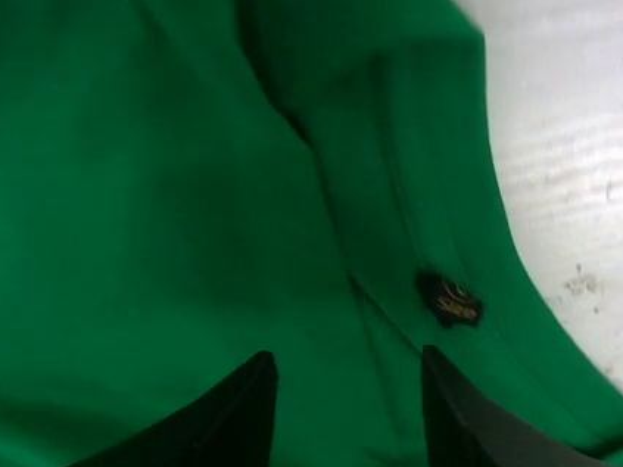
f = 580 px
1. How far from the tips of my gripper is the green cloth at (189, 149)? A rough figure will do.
Close to 7cm.
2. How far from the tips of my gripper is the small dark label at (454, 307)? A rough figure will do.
Close to 4cm.
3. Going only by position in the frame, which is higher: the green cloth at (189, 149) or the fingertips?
The green cloth at (189, 149) is higher in the frame.
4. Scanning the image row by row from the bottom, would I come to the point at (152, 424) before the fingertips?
Yes.
